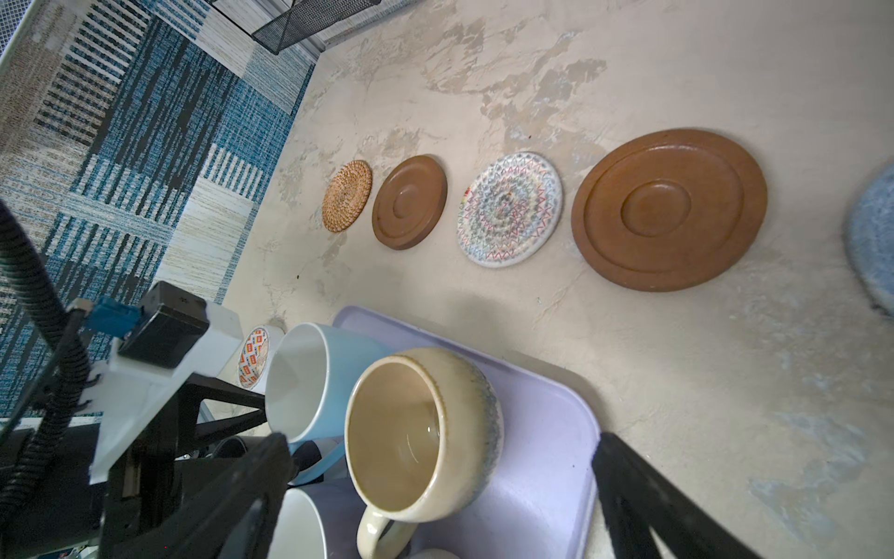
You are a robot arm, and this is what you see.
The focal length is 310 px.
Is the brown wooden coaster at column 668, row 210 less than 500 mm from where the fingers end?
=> Yes.
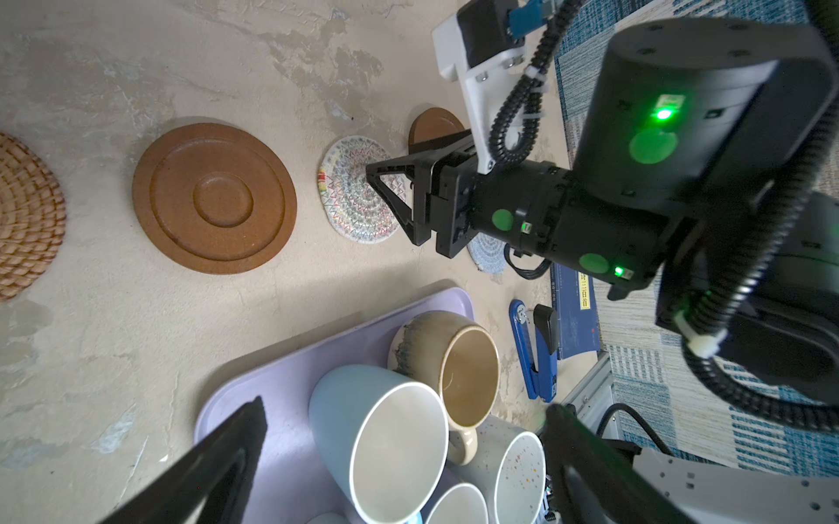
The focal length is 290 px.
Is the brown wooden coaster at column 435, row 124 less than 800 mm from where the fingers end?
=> Yes.
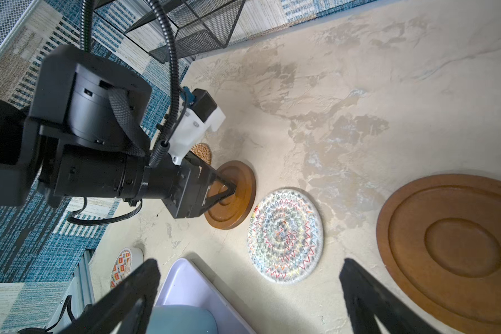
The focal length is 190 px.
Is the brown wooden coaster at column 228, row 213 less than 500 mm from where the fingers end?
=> Yes.
